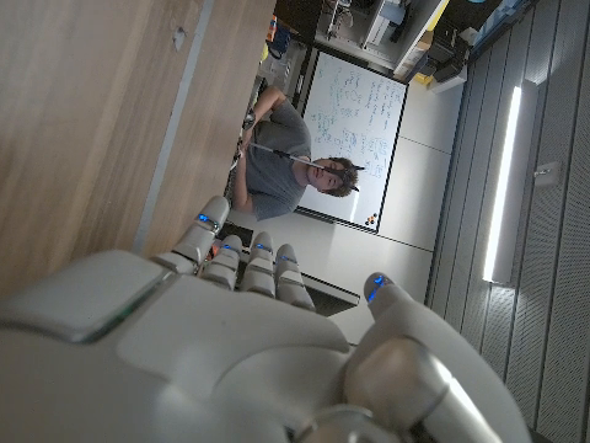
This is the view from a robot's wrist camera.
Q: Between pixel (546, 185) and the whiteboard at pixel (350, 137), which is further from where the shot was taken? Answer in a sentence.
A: Of the whiteboard at pixel (350, 137) and pixel (546, 185), the more remote from the camera is the whiteboard at pixel (350, 137).
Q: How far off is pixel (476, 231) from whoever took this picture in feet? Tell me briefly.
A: The camera sees pixel (476, 231) at a depth of 6.4 feet.
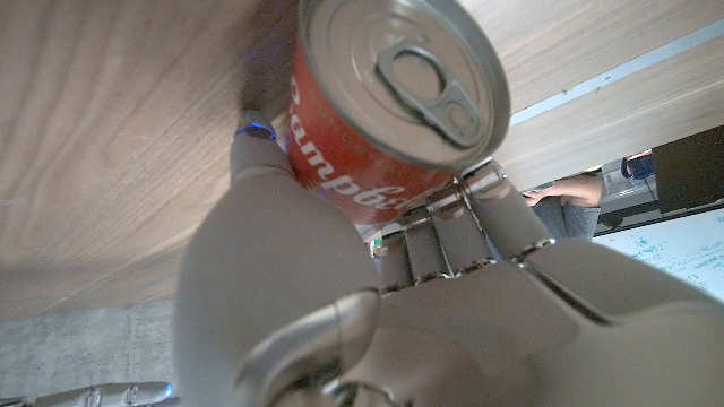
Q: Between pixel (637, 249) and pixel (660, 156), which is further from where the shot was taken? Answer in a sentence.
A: Of pixel (660, 156) and pixel (637, 249), the more remote from the camera is pixel (637, 249).
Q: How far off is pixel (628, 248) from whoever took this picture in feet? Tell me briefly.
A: The camera sees pixel (628, 248) at a depth of 4.8 feet.
